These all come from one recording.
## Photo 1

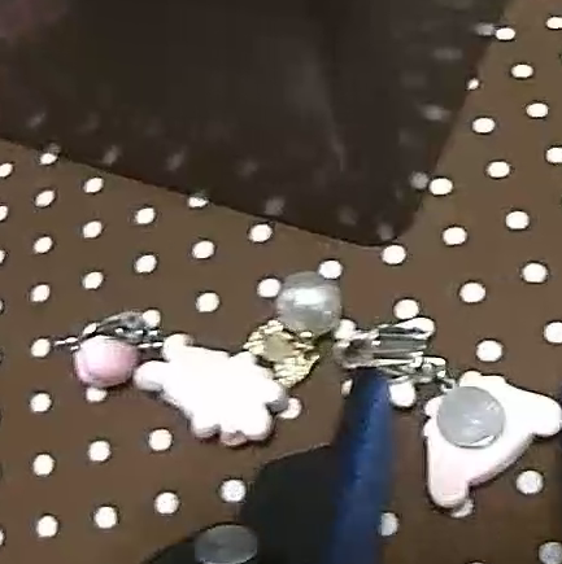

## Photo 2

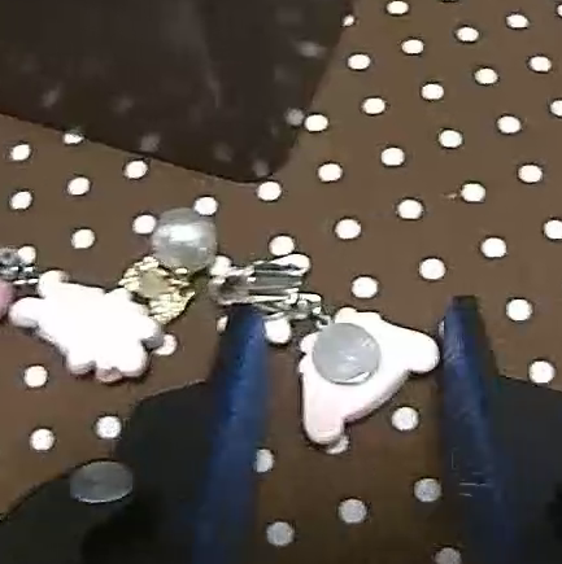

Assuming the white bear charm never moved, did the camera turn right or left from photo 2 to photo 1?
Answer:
left
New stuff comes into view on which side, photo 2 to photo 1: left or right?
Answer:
left
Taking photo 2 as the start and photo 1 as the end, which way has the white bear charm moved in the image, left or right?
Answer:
right
